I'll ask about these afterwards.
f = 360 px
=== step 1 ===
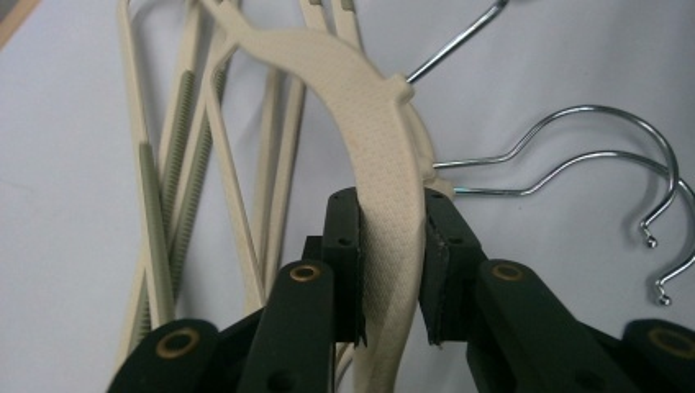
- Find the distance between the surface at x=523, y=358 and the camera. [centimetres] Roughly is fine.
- That's 5 cm.
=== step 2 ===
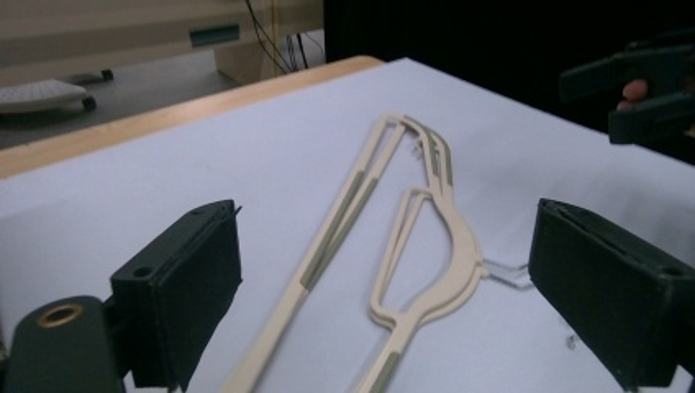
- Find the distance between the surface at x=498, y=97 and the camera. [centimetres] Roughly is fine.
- Maybe 55 cm.
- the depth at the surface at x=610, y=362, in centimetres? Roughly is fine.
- The camera is 7 cm from the surface at x=610, y=362.
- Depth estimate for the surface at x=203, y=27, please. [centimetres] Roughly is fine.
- The depth is 134 cm.
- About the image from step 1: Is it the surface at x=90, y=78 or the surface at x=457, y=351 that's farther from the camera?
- It would be the surface at x=90, y=78.
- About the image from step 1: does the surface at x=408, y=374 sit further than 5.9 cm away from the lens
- Yes.
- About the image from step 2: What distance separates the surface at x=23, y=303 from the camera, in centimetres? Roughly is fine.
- Somewhere near 23 cm.
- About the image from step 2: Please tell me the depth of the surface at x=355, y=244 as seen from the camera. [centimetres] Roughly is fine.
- 29 cm from the camera.
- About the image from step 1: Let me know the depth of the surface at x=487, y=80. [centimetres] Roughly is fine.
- I'd estimate 15 cm.
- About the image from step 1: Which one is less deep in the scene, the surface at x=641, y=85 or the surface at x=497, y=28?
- Should be the surface at x=641, y=85.
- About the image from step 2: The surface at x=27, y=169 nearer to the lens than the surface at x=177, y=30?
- Yes.
